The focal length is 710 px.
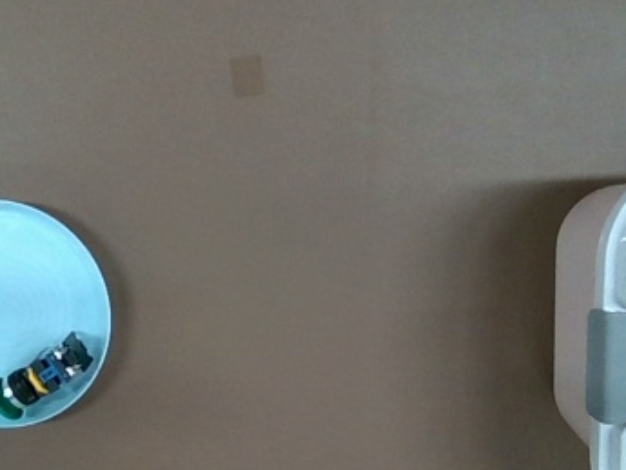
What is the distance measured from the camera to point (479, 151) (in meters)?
0.555

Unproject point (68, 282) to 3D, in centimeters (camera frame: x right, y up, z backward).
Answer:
(-19.5, -3.7, -53.9)

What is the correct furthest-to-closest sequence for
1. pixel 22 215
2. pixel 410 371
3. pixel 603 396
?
pixel 410 371, pixel 22 215, pixel 603 396

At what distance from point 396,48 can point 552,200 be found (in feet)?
0.540

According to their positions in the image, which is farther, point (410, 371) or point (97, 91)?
point (410, 371)

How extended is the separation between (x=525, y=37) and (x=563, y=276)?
0.583ft

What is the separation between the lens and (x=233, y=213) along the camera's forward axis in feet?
1.793

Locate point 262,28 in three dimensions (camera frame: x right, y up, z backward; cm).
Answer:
(-3.9, 15.5, -53.7)

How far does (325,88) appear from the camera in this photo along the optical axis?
54.3 cm

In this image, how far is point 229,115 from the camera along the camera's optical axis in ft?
1.772

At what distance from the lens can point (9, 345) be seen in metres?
0.541

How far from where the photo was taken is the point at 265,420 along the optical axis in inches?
22.12

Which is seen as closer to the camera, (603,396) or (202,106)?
(603,396)

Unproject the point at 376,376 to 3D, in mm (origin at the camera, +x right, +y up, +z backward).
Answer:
(49, -113, -565)

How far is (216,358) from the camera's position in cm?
55.5

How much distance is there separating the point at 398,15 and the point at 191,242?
229mm

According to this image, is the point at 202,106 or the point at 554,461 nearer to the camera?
the point at 202,106

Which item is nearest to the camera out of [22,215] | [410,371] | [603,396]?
[603,396]

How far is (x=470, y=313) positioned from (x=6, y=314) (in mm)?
369

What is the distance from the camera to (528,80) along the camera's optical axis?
0.553 m

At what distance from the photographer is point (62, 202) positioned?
0.536m

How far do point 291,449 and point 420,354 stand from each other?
128mm

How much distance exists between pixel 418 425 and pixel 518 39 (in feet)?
0.996
